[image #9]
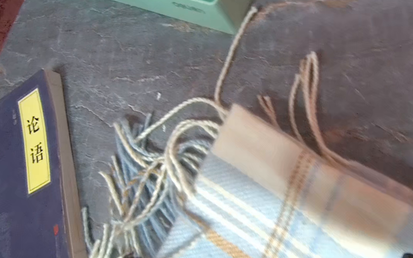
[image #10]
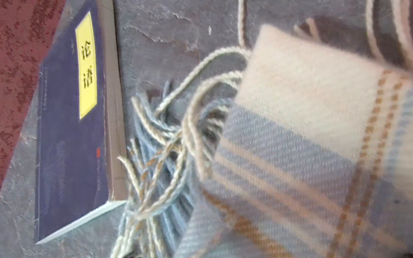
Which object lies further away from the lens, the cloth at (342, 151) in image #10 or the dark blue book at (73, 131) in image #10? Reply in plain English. The dark blue book, by depth.
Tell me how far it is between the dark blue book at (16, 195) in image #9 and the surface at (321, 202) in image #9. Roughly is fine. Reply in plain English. About 29 cm apart.
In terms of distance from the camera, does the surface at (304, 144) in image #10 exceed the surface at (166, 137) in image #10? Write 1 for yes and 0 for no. 0
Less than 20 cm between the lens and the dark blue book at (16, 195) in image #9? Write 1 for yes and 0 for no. 0
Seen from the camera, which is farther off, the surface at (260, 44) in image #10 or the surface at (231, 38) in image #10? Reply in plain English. The surface at (231, 38) in image #10 is further.
